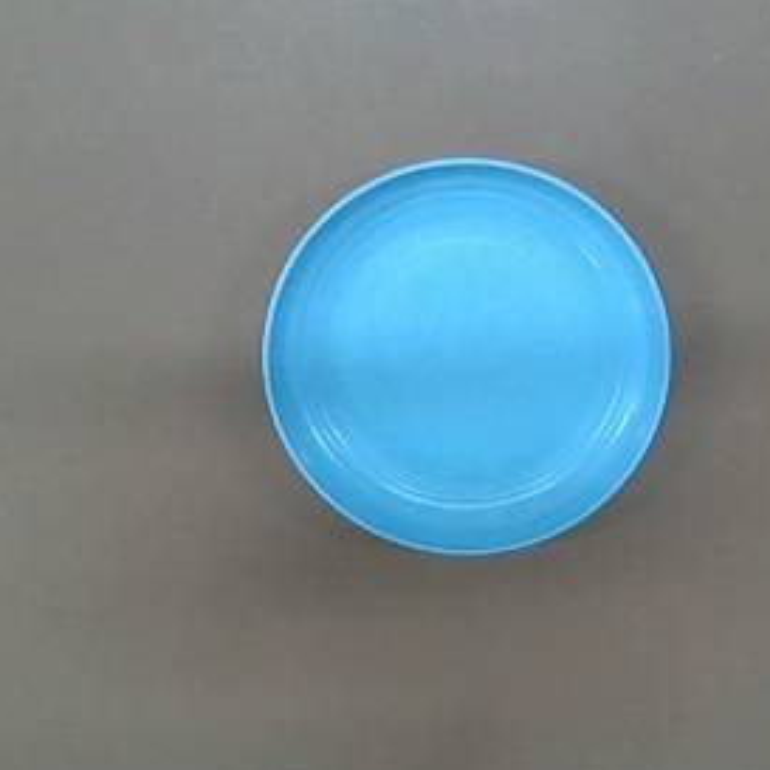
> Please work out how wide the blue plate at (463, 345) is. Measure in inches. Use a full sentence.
To fit around the blue plate at (463, 345), the fingers should spread 7.7 in.
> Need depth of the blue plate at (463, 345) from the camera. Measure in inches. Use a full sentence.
Relative to the camera, the blue plate at (463, 345) sits at a depth of 21.5 in.
